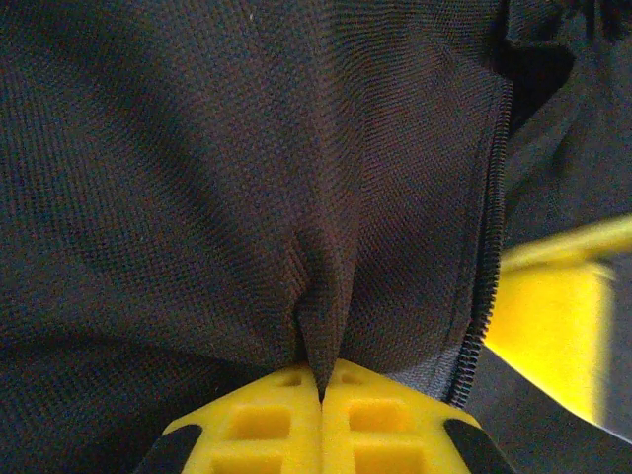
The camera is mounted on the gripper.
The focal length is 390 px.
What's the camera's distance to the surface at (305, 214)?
The picture puts the surface at (305, 214) at a depth of 0.08 meters.
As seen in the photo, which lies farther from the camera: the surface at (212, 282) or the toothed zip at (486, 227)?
Given the surface at (212, 282) and the toothed zip at (486, 227), the farther one from the lens is the toothed zip at (486, 227).
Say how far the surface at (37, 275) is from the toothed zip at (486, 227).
Going straight from the surface at (37, 275) to the toothed zip at (486, 227) covers 0.10 meters.
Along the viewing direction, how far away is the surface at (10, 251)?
The camera is separated from the surface at (10, 251) by 0.07 meters.
